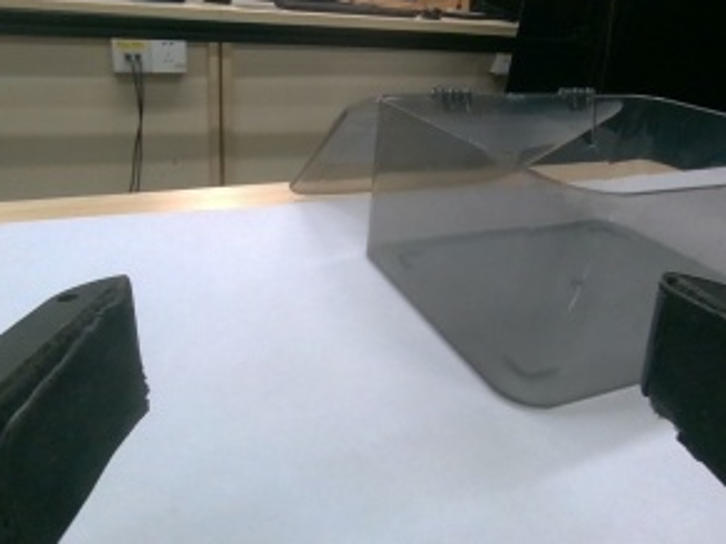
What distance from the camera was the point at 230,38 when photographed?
3.292 feet

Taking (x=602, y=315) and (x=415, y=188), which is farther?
(x=415, y=188)

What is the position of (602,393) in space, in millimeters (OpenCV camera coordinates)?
(108, 55, 250)

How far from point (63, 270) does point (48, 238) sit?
0.044 m

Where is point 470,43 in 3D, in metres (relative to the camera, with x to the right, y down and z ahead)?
(0.249, -0.535, 1.267)

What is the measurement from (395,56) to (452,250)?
1.467m

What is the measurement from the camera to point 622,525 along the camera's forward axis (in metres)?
0.188

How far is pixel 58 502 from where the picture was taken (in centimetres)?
6.7

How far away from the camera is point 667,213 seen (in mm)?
208

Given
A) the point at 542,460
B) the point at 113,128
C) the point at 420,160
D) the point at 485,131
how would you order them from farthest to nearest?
the point at 113,128 → the point at 485,131 → the point at 420,160 → the point at 542,460

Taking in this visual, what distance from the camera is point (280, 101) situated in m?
1.494

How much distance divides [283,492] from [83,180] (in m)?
1.364

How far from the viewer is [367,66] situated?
1.558 metres

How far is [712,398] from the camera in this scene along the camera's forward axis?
0.084 m

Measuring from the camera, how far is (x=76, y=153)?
1.290m

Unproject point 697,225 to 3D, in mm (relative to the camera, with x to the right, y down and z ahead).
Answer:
(133, -19, 221)

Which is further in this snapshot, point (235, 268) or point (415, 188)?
point (235, 268)

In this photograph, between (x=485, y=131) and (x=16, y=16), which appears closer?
(x=485, y=131)

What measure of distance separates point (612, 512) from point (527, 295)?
81 millimetres

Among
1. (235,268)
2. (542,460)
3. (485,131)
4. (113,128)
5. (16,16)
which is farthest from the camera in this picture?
(113,128)

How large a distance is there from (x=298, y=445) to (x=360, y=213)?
226 millimetres

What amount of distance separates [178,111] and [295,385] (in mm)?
1297

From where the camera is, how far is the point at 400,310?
0.292 metres
